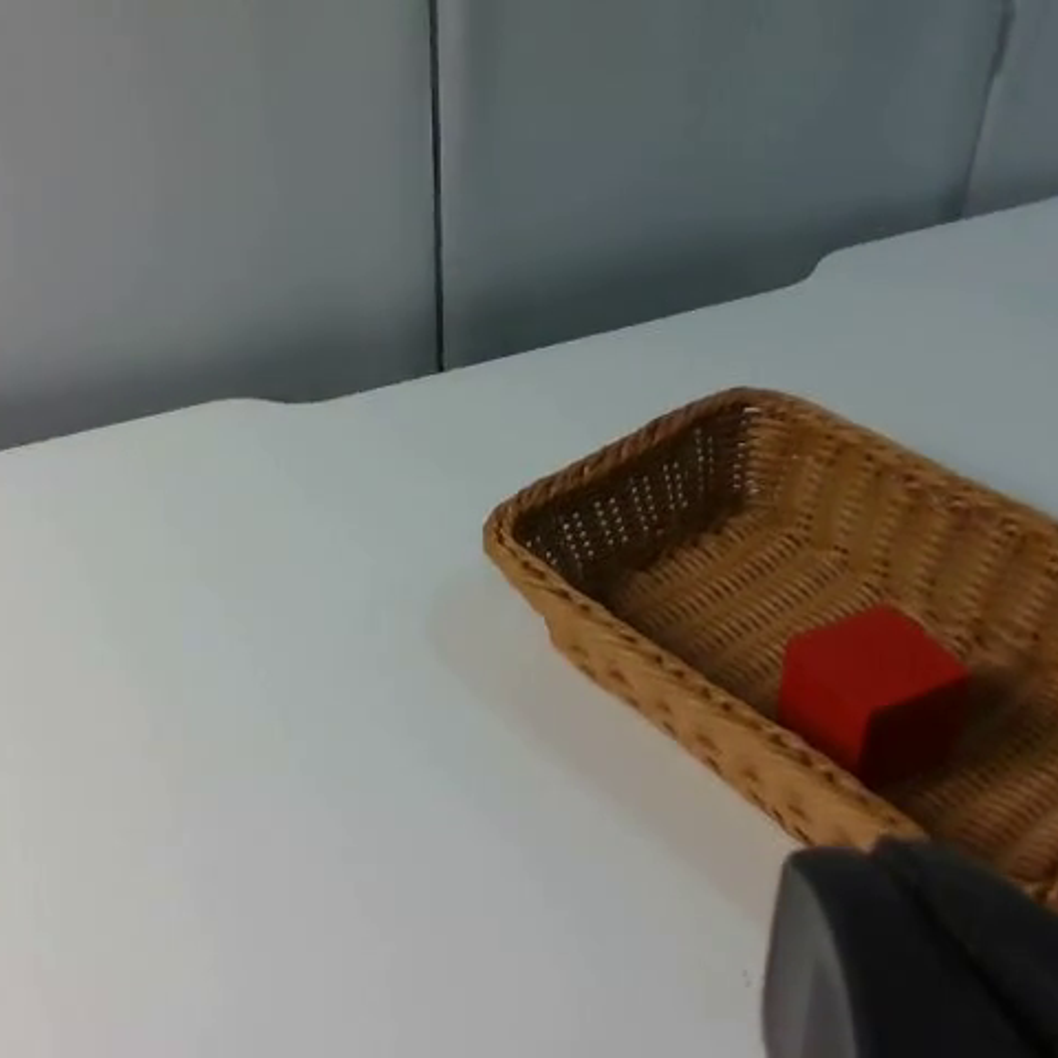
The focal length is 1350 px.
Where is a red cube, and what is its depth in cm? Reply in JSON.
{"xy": [871, 688], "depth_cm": 52.6}
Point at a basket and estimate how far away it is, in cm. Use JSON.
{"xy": [752, 516], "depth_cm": 69.9}
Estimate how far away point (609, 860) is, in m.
0.543
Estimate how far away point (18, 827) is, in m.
0.579
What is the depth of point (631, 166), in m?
0.873
